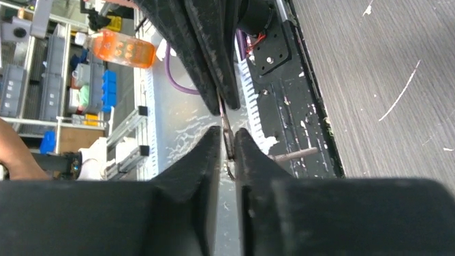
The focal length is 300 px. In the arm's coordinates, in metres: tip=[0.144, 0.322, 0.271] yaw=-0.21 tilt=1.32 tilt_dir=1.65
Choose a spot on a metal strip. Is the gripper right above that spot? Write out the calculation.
Metal strip: at (222, 112)
Spot straight below the gripper: (409, 163)
Error right in the picture ≈ 0.001 m
Error up in the picture ≈ 0.009 m
Picture right, in the arm's axes = (cos(yaw), sin(yaw)) = (cos(-0.21), sin(-0.21)) = (0.978, -0.208)
Picture up, in the arm's axes = (-sin(yaw), cos(yaw)) = (0.208, 0.978)
Move = error right × picture right + error up × picture up = 0.001 × (0.978, -0.208) + 0.009 × (0.208, 0.978) = (0.003, 0.009) m
Goal = tip + move = (0.144, 0.322) + (0.003, 0.009) = (0.147, 0.331) m
Length of the move = √(0.003² + 0.009²) = 0.009 m
Lined up (within 0.02 m)? 0.009 < 0.02, so yes
